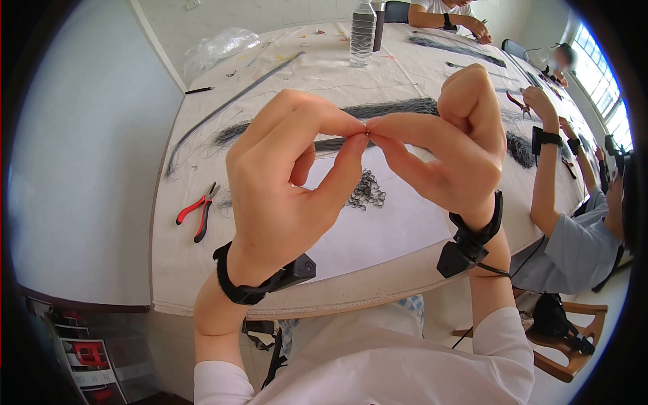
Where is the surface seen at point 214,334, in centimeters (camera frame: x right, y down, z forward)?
(-14.3, 17.2, 20.2)

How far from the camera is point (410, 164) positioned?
12.5 centimetres

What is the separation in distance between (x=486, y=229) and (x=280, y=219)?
0.192m

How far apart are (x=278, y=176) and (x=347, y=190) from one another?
0.144 feet

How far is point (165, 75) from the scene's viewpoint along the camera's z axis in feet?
3.835

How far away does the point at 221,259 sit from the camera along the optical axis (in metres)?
0.169

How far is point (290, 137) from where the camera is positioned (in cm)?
9.5

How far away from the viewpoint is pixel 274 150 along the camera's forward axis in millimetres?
94

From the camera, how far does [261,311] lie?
28.7 cm

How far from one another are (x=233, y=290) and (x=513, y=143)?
67.9cm

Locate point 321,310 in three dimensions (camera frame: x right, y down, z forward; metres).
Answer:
(-0.003, 0.164, 0.287)

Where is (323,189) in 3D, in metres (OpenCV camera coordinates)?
(0.000, -0.008, 0.120)

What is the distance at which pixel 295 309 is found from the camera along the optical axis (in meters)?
0.288

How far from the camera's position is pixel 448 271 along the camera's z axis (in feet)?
0.532

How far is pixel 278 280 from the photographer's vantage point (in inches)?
7.68
